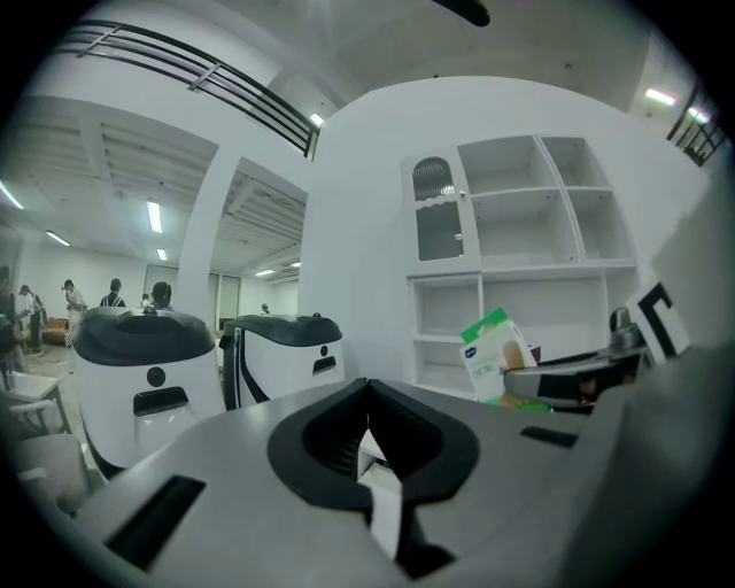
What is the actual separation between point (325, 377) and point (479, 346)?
82.0cm

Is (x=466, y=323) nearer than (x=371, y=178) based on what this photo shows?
Yes

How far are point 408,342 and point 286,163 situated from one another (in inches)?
78.17

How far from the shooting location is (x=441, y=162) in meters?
0.674

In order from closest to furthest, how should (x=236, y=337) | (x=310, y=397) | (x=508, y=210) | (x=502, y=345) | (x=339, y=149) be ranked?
(x=310, y=397)
(x=502, y=345)
(x=508, y=210)
(x=236, y=337)
(x=339, y=149)

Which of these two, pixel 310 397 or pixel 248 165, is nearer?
pixel 310 397

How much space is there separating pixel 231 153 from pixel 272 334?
5.113ft

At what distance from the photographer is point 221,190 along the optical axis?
0.986 metres

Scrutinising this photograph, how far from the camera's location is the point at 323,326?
0.860 m

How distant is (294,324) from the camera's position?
0.753 meters

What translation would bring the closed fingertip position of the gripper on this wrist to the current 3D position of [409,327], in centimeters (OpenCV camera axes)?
(17.3, 9.5, 60.7)

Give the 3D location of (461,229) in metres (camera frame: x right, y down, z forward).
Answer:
(0.376, -0.255, 0.619)

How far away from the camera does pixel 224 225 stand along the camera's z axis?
252.3cm

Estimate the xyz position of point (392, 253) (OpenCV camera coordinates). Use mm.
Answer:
(159, -249, 1063)

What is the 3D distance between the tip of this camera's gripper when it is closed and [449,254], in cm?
65.0

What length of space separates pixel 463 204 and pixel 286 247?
397.8 centimetres

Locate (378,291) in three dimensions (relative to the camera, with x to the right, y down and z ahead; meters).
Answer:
(0.074, -0.012, 1.101)

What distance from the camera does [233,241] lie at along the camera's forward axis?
3.256 metres

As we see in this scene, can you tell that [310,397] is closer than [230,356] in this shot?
Yes

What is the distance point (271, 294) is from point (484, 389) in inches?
260.99

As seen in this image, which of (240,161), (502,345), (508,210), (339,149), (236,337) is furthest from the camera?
(339,149)

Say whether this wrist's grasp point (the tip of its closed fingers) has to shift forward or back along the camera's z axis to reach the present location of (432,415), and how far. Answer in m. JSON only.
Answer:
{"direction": "back", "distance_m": 0.046}

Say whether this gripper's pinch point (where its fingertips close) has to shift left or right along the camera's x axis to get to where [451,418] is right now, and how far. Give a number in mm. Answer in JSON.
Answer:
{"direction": "right", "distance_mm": 28}

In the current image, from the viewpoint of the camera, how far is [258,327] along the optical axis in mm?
713

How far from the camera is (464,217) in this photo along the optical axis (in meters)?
0.614

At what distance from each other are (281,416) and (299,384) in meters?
0.751

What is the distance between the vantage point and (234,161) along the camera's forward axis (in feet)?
3.369
